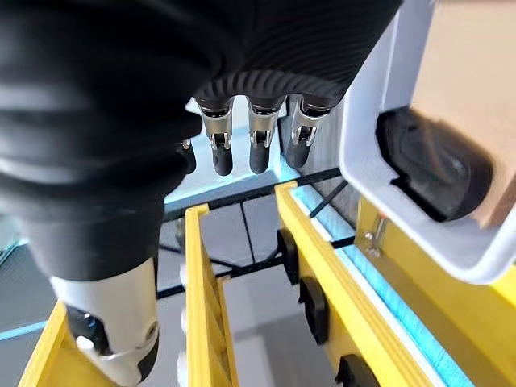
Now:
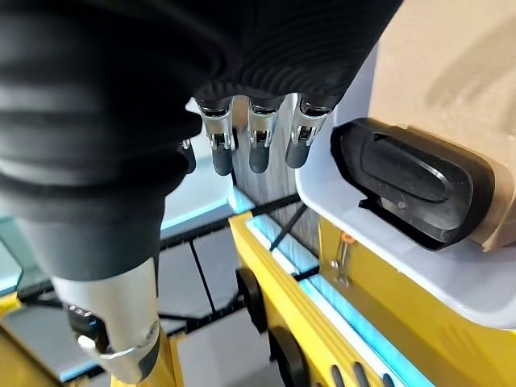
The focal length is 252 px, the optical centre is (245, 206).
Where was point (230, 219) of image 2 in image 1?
[276, 187]
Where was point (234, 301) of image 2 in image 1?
[272, 257]
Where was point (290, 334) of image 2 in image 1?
[317, 283]
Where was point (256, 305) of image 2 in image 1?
[292, 259]
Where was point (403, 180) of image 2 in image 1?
[428, 164]
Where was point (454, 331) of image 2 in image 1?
[469, 304]
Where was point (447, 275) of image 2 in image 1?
[449, 244]
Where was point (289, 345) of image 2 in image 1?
[315, 290]
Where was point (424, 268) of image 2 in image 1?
[431, 238]
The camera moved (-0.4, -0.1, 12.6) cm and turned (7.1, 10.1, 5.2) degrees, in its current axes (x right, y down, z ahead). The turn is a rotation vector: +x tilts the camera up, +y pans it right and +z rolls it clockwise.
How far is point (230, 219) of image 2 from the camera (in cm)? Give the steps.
Same point in image 1: (276, 187)
Lens distortion: small
Without the rotation = (276, 187) rotated by (-7.1, -10.1, -5.2) degrees = (231, 218)
Parallax in x = 231 - 230 = 1 px, too small to triangulate
Depth: about 81.6 cm
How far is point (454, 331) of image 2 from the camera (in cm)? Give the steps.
Same point in image 1: (469, 304)
Lens distortion: small
Without the rotation = (469, 304) rotated by (-7.1, -10.1, -5.2) degrees = (416, 309)
Parallax in x = 416 - 454 = -38 px
Pixels from centre = 416 - 245 = 171 px
Depth = (focal length * move right - pixels from centre * move ahead) / parallax = (252 * (-0.4) - 171 * 12.6) / (-38) = (-100.8 - 2154.6) / (-38) = -2255.4 / (-38) = 59.4 cm
